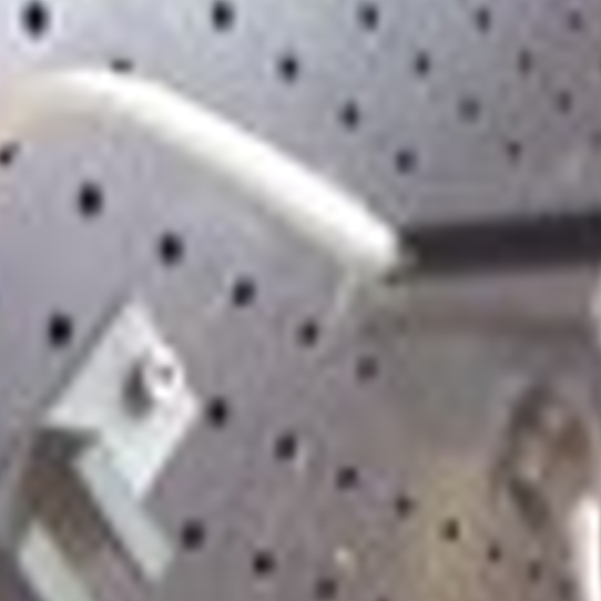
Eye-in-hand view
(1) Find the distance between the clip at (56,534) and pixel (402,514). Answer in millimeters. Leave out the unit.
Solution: 126
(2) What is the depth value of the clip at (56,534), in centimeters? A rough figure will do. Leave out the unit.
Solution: 23
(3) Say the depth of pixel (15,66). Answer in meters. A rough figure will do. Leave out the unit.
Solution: 0.23
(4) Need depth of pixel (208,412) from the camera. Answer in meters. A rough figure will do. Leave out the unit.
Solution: 0.29
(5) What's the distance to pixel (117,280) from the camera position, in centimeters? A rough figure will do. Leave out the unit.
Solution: 25
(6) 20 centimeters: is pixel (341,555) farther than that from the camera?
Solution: Yes
